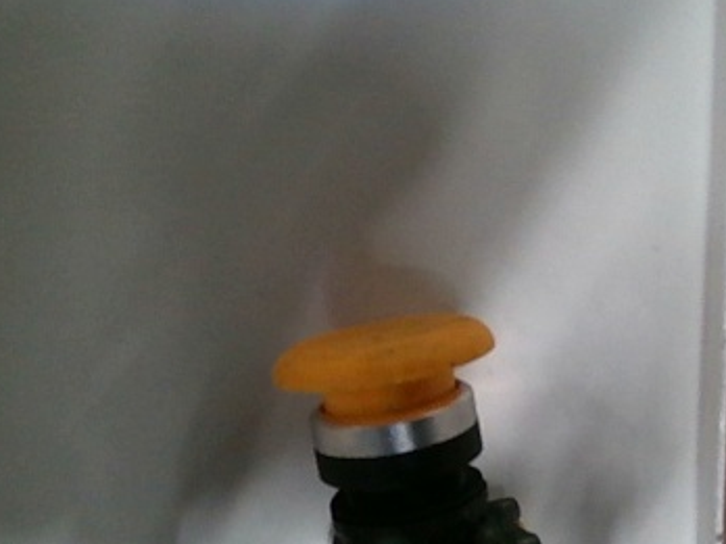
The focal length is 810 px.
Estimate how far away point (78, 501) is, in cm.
15.1
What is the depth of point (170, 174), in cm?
14.8
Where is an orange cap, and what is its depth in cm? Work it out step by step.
Position in the image: (376, 372)
Edges: (305, 391), (493, 344)
Apparent size = √((493 - 305)² + (391 - 344)²) = 194 px
True size ≈ 3.3 cm
Distance = focal length · true size / apparent size = 810 · 3.3 / 194 = 13.8 cm
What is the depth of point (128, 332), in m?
0.149
